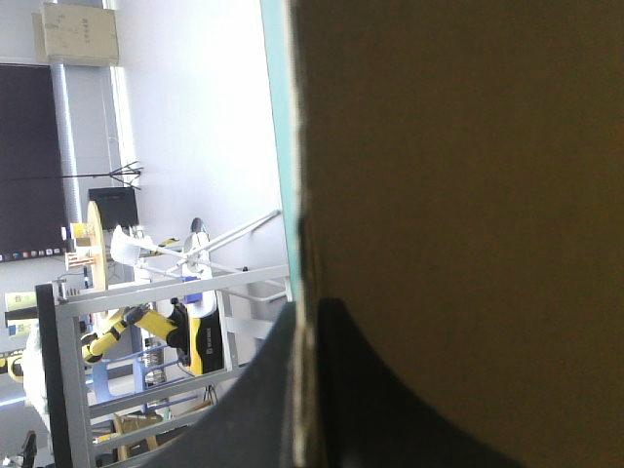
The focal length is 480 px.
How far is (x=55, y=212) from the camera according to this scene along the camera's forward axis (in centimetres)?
473.1

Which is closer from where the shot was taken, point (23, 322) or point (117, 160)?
point (23, 322)

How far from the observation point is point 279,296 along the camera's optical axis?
253.8 cm

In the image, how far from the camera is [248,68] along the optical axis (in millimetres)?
2657

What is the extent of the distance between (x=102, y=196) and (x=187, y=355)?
2109mm

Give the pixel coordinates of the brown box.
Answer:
(458, 175)

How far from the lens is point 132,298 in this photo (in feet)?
5.354

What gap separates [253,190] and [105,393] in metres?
2.571

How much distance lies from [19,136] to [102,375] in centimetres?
244.0

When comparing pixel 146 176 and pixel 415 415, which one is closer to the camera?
pixel 415 415

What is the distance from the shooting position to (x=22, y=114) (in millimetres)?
4765

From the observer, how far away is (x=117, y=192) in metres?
4.882

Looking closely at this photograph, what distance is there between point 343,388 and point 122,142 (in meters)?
5.396

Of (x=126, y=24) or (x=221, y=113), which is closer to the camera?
(x=221, y=113)

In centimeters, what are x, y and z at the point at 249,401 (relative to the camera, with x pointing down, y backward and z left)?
(3.0, -7.6, 0.9)

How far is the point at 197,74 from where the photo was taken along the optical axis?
329.0 cm

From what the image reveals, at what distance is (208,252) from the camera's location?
243.0 centimetres

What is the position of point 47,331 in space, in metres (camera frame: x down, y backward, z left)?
(0.378, -1.510, 0.808)
